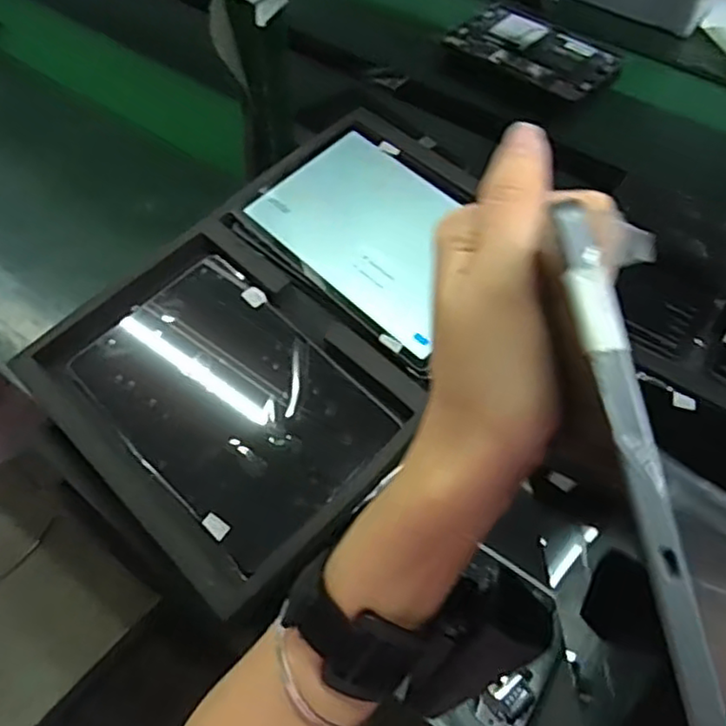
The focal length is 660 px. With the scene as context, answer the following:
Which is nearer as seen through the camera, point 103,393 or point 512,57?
point 103,393

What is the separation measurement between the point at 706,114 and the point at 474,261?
1303 mm

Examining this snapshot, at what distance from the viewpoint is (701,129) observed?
1.28 metres

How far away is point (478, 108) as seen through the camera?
1069 millimetres

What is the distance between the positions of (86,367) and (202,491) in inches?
6.39

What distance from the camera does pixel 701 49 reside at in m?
1.21

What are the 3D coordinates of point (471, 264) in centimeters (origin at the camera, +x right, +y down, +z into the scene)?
(3.3, -3.0, 20.1)

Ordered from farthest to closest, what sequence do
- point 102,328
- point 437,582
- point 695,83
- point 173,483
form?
point 695,83
point 102,328
point 173,483
point 437,582

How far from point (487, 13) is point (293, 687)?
122.8cm

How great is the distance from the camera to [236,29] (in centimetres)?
65.6

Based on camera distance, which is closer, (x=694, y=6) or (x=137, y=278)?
(x=137, y=278)

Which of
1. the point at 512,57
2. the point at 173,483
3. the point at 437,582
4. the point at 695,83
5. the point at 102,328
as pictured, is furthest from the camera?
the point at 695,83

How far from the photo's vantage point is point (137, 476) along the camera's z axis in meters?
0.52

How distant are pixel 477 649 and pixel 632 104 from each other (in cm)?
132.2

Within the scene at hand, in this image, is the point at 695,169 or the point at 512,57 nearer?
the point at 512,57

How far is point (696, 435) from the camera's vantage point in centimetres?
66.6

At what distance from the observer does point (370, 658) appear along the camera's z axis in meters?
0.23

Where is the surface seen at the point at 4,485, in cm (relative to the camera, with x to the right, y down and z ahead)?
(-81.9, 28.1, 150.1)

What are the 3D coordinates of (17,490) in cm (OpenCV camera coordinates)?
(-79.5, 29.3, 151.2)

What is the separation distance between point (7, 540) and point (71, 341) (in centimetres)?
115.6

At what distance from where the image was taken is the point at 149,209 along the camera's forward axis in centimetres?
95.8

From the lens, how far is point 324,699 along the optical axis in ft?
0.80

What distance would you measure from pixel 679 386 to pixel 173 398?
50.5cm
